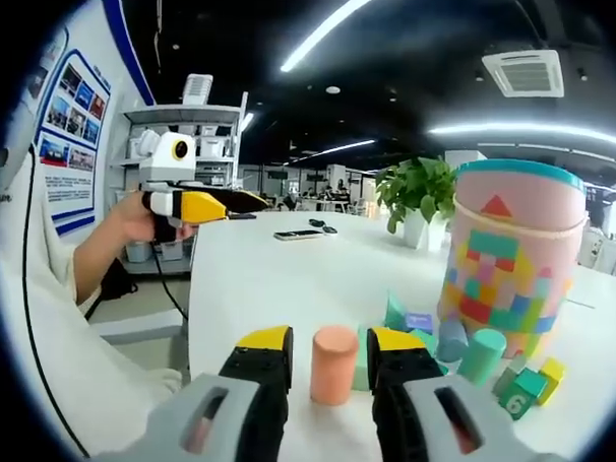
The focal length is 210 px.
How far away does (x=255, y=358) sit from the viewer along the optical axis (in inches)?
2.77

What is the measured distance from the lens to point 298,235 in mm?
718

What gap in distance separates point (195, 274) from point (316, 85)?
11.331ft

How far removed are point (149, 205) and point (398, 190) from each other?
0.609 meters

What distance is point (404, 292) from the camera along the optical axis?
0.313 meters

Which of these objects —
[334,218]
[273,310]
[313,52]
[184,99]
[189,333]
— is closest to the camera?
[189,333]

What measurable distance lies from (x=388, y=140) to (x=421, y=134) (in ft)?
2.903

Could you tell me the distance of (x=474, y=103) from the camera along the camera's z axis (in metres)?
2.054

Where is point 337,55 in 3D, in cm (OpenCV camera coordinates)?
(32.9, -220.8, 198.3)

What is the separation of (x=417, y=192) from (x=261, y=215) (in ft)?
3.634

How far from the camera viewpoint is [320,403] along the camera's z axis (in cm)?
11.9

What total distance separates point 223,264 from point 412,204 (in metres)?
0.526

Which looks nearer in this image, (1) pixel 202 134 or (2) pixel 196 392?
(2) pixel 196 392

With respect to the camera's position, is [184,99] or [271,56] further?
[271,56]

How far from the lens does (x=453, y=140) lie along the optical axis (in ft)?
12.310

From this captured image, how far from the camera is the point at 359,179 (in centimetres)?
580.2

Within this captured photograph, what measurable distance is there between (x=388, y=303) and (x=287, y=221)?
0.933 m

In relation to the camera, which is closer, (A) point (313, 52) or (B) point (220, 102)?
(A) point (313, 52)

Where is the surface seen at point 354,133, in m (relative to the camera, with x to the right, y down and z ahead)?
(1.073, -2.331, 4.630)

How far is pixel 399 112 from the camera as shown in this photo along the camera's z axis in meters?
3.229

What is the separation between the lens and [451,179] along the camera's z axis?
0.522 m

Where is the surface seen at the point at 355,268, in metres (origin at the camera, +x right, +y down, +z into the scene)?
(0.099, 0.079, 0.436)

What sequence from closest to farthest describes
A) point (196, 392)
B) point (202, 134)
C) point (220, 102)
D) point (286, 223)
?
1. point (196, 392)
2. point (286, 223)
3. point (202, 134)
4. point (220, 102)
